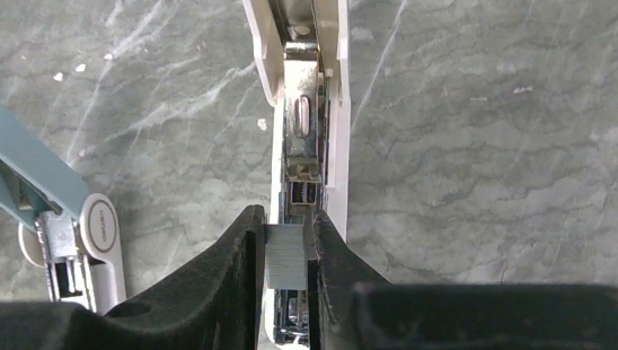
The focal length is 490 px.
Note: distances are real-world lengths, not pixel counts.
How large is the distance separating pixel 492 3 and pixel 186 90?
0.129 metres

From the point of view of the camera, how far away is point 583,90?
18.8cm

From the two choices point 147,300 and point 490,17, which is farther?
point 490,17

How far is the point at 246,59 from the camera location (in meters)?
0.202

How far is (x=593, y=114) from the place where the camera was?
18.7 centimetres

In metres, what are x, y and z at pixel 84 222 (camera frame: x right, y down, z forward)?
(-0.083, 0.018, 0.180)

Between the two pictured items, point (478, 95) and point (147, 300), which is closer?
point (147, 300)

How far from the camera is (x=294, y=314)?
17.5 centimetres

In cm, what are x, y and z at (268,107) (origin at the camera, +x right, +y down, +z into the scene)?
(-1.7, -2.8, 20.0)

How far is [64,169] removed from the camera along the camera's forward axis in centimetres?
17.4

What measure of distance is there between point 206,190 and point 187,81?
0.046 meters

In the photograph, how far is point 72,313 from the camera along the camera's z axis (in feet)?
0.112

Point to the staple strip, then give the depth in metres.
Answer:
(287, 256), 0.160 metres

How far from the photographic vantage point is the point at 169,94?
20.5cm

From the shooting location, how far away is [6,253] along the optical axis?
0.688 ft

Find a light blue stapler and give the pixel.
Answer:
(33, 186)

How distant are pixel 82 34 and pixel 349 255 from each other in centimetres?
16.9

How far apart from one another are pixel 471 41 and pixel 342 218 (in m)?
0.087

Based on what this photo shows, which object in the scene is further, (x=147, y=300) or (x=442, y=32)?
(x=442, y=32)
